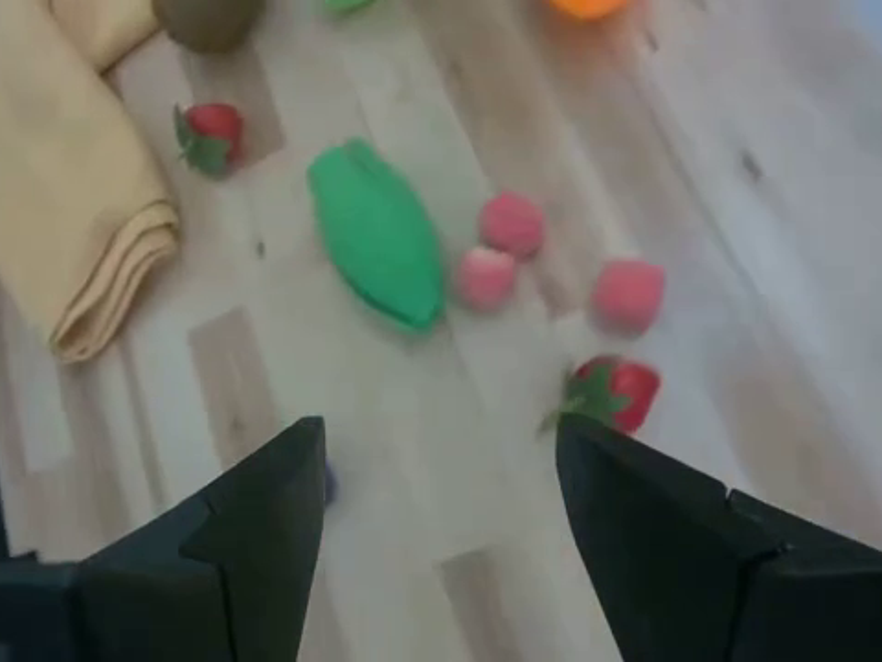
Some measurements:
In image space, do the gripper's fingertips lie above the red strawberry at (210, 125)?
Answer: No.
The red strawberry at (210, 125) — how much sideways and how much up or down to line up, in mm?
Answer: 103 millimeters left and 48 millimeters up, then it's aligned.
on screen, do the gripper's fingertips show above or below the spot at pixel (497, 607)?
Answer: In the shot, the gripper's fingertips are above the spot at pixel (497, 607).
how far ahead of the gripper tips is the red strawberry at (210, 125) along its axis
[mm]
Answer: It's 234 millimeters.
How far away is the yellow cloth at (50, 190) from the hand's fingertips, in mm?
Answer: The gap is 332 millimeters.
